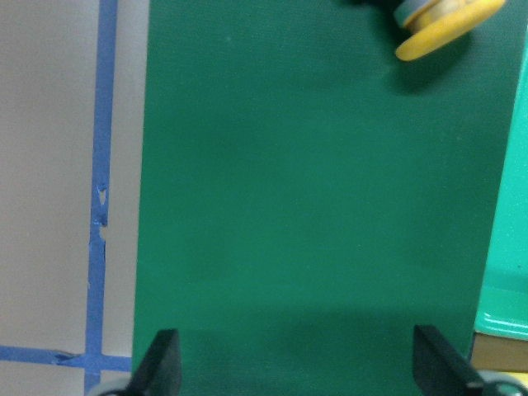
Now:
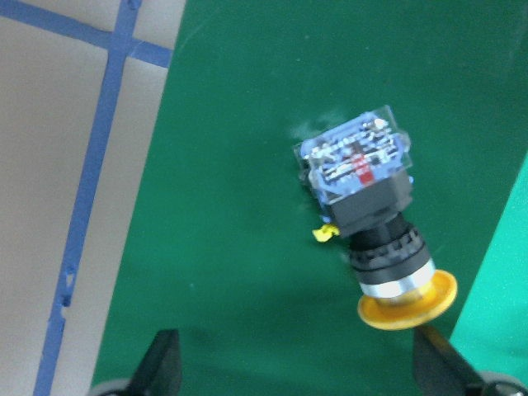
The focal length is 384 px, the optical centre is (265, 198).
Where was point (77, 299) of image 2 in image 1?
[114, 216]
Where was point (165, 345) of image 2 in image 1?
on the gripper
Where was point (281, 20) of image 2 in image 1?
out of view
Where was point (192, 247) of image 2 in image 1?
[214, 74]
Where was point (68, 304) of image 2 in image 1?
[105, 224]
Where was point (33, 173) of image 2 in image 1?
[48, 91]
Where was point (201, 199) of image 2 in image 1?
[214, 19]
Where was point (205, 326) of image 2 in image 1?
[243, 162]
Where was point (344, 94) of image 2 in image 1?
out of view
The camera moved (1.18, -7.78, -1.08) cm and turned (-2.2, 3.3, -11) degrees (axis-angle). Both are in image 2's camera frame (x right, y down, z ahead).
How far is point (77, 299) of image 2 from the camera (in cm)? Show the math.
Same point in image 1: (114, 216)
Lens distortion: small
Without the rotation = (114, 216) rotated by (2.2, -3.3, 11) degrees = (89, 170)
Parallax in y = 170 - 299 = -129 px
Pixels from centre = 170 - 198 = -28 px
Depth = (focal length * move down - pixels from centre * move ahead) / parallax = (384 * (-7.78) - (-28) * (-1.08)) / (-129) = (-2987.52 - 30.24) / (-129) = -3017.76 / (-129) = 23.4 cm
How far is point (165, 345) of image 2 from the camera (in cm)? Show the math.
Same point in image 1: it moves with the camera, so can't triangulate
Estimated depth: about 13.2 cm
